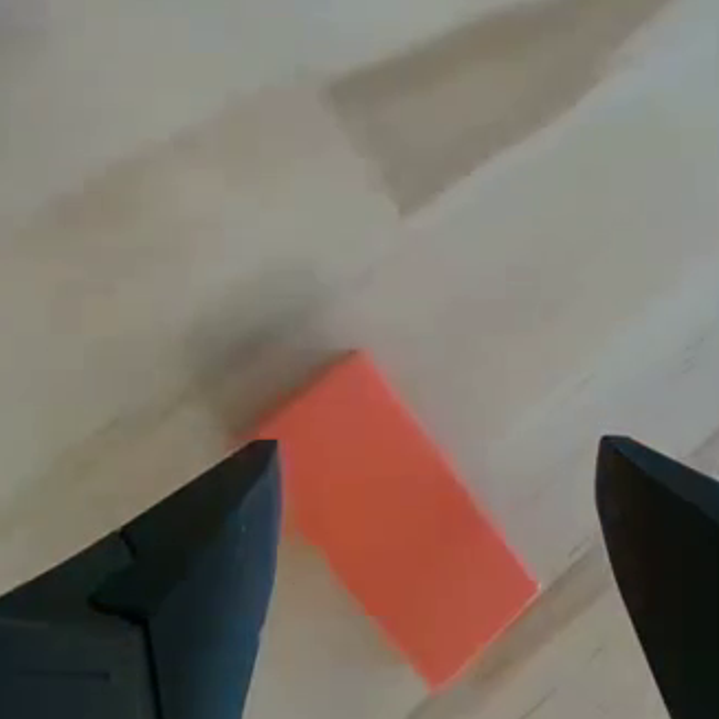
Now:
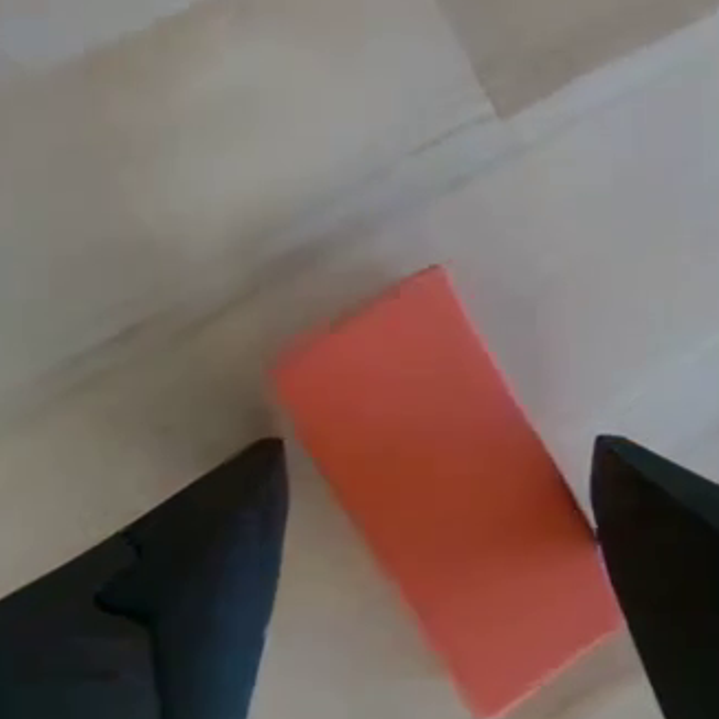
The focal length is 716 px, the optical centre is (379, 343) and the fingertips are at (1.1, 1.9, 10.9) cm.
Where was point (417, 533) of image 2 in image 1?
[371, 557]
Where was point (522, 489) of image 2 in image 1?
[447, 514]
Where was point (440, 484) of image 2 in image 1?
[385, 518]
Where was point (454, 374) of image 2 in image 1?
[383, 435]
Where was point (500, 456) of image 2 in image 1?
[427, 490]
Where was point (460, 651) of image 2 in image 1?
[412, 639]
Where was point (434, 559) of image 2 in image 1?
[386, 574]
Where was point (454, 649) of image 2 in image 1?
[407, 638]
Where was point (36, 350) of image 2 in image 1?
[39, 446]
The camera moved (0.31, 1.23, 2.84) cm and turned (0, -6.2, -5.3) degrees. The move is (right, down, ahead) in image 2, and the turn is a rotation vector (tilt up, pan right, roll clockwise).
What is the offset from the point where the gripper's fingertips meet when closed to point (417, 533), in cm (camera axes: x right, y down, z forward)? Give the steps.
Same point in image 1: (371, 557)
Lens distortion: small
Corrected for the turn = (371, 557) rotated by (0, 6.2, 5.3) degrees = (429, 560)
Shift in y = 560 - 533 = 27 px
Pixels from centre = 560 - 343 = 217 px
Depth = (focal length × move down - pixels from centre × move ahead) / shift = (716 × 1.23 - 217 × 2.84) / 27 = (880.68 - 616.28) / 27 = 264.4 / 27 = 9.8 cm
Right of the camera = (x - centre x) × depth / focal length = (417 - 379) × 9.8 / 716 = 0.5 cm
Down from the camera = (y - centre y) × depth / focal length = (533 - 343) × 9.8 / 716 = 2.6 cm
From the fingertips = (right, down, depth) - fingertips = (0.5, 2.6, 9.8) - (1.1, 1.9, 10.9) = (-0.6, 0.7, -1.1) cm
Between the fingers? yes
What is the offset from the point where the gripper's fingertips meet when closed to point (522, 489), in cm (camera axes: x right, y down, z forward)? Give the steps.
Same point in image 1: (447, 514)
Lens distortion: small
Corrected for the turn = (447, 514) rotated by (0, 6.2, 5.3) degrees = (510, 526)
Shift in y = 526 - 489 = 37 px
Pixels from centre = 526 - 343 = 183 px
Depth = (focal length × move down - pixels from centre × move ahead) / shift = (716 × 1.23 - 183 × 2.84) / 37 = (880.68 - 519.72) / 37 = 360.96 / 37 = 9.8 cm
Right of the camera = (x - centre x) × depth / focal length = (522 - 379) × 9.8 / 716 = 2.0 cm
Down from the camera = (y - centre y) × depth / focal length = (489 - 343) × 9.8 / 716 = 2.0 cm
From the fingertips = (right, down, depth) - fingertips = (2.0, 2.0, 9.8) - (1.1, 1.9, 10.9) = (0.9, 0.1, -1.1) cm
Between the fingers? yes
